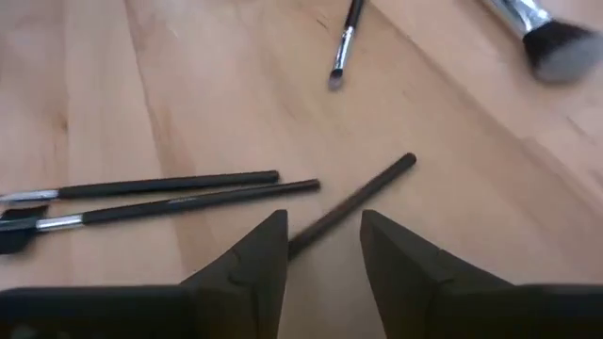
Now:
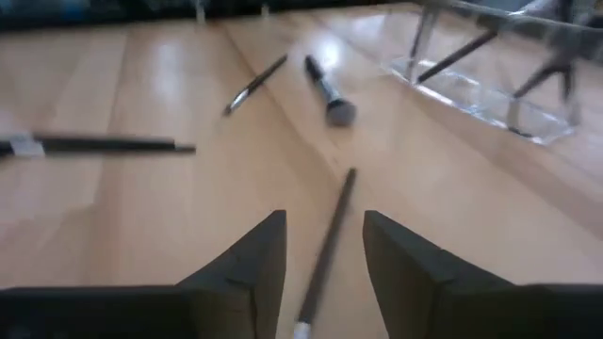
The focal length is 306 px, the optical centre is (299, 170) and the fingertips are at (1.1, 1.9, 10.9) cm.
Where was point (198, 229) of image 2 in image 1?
out of view
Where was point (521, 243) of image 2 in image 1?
out of view
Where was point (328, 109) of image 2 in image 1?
[533, 52]
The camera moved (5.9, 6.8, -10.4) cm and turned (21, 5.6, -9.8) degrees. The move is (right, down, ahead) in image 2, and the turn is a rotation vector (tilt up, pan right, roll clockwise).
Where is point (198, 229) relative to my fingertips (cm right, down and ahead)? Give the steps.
In image 1: out of view, so can't triangulate
Depth by eye ≈ 16.7 cm
Right of the camera = (x - centre x) · depth / focal length = (198 - 299) · 16.7 / 306 = -5.5 cm
Down from the camera = (y - centre y) · depth / focal length = (229 - 170) · 16.7 / 306 = 3.2 cm
From the fingertips = (right, down, depth) - fingertips = (-5.5, 3.2, 16.7) - (1.1, 1.9, 10.9) = (-6.6, 1.3, 5.8) cm
Between the fingers? no
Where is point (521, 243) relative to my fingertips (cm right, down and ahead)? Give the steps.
In image 1: out of view, so can't triangulate
Depth by eye ≈ 16.2 cm
Right of the camera ≈ 11.9 cm
Down from the camera ≈ 3.9 cm
From the fingertips = (right, down, depth) - fingertips = (11.9, 3.9, 16.2) - (1.1, 1.9, 10.9) = (10.8, 2.0, 5.3) cm
Between the fingers? no
